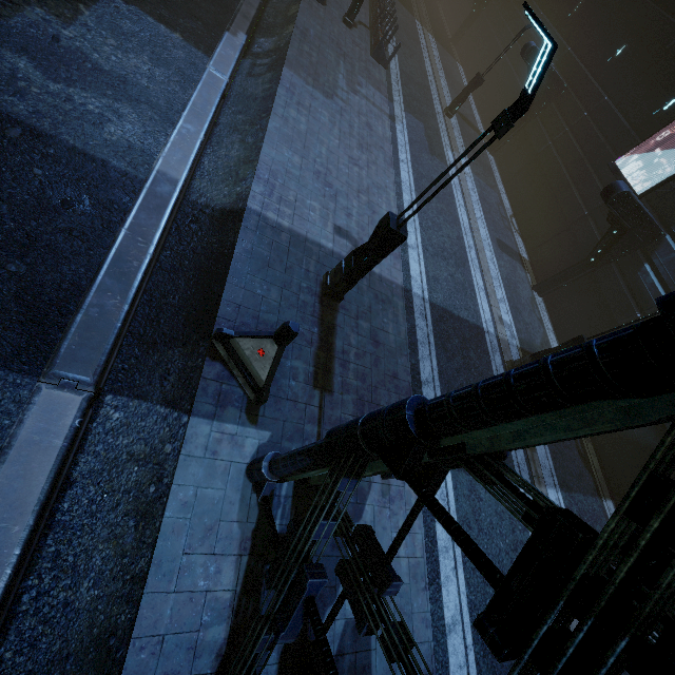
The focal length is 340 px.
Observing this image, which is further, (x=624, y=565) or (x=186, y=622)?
(x=186, y=622)

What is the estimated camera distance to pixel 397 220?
6547 millimetres

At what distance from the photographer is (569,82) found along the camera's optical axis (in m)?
19.8

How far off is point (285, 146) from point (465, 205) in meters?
10.0

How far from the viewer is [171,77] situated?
9.92 metres

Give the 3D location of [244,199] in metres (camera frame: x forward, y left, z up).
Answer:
(8.24, 2.28, 3.36)

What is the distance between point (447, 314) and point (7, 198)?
35.9 feet

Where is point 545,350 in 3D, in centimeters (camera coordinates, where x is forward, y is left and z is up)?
(1096, -676, -43)

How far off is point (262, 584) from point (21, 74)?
1120 centimetres

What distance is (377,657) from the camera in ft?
17.8

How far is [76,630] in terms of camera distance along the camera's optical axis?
4.23 meters

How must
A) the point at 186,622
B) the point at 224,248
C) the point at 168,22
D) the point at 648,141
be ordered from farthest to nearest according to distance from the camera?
1. the point at 648,141
2. the point at 168,22
3. the point at 224,248
4. the point at 186,622

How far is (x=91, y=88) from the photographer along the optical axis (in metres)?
8.18

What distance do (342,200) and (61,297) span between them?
7.50 metres

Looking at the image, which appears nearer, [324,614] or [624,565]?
[624,565]

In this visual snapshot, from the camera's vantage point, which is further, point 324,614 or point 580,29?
point 580,29

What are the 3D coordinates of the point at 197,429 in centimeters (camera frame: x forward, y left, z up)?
(532, 220, -145)

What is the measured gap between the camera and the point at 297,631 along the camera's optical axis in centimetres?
351

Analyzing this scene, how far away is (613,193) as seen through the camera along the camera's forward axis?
1180 centimetres

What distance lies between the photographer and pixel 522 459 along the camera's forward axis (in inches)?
395

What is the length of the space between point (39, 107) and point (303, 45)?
1029cm

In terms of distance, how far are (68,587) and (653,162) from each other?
73.7 feet

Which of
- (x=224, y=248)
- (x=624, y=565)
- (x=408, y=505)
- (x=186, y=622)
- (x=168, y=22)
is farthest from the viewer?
(x=168, y=22)
